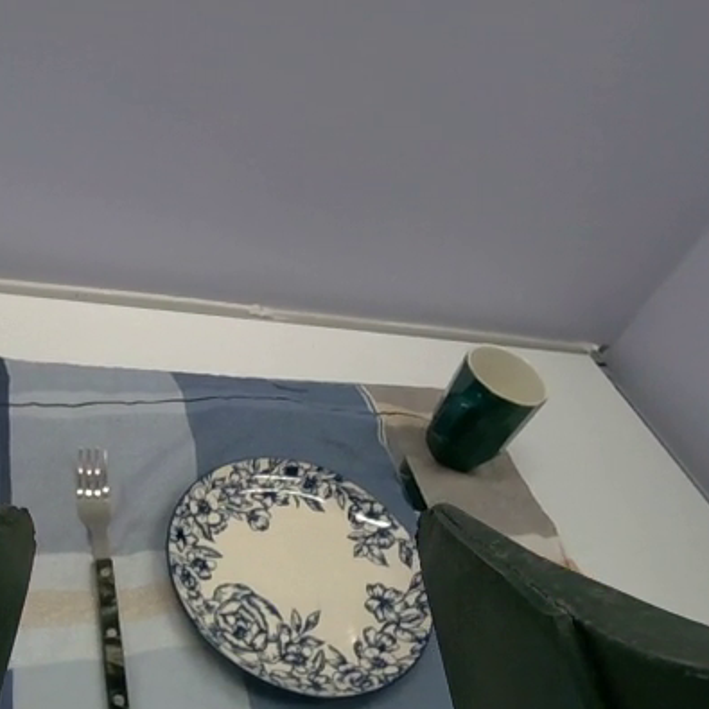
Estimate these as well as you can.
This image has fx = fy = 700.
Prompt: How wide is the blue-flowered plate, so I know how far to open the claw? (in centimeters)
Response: approx. 21.4 centimeters

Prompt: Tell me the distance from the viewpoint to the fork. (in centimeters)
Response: approx. 53.5 centimeters

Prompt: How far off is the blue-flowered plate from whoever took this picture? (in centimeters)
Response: approx. 55.0 centimeters

